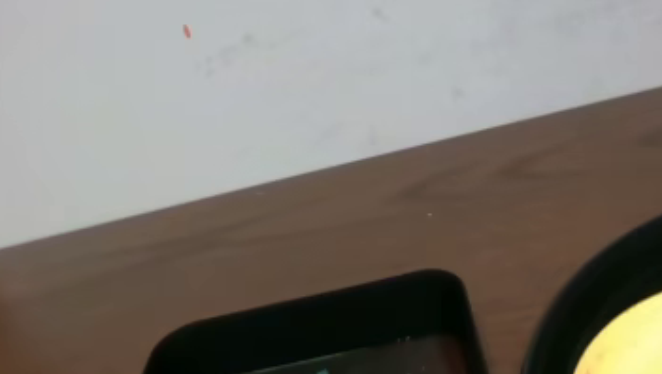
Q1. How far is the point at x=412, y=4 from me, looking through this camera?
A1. about 0.541 meters

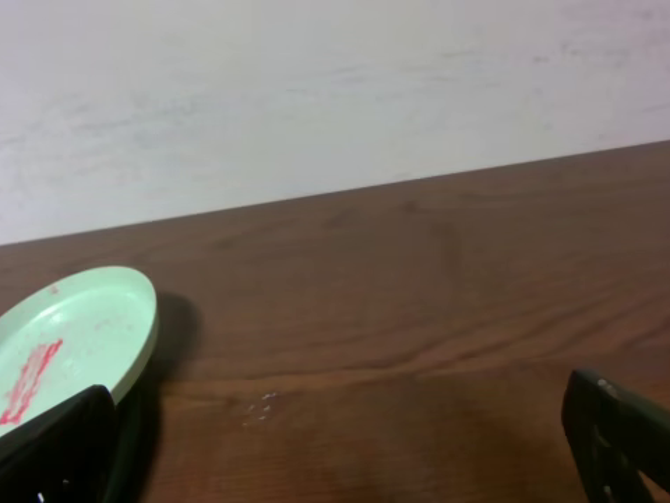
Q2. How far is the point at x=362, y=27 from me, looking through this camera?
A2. about 0.525 meters

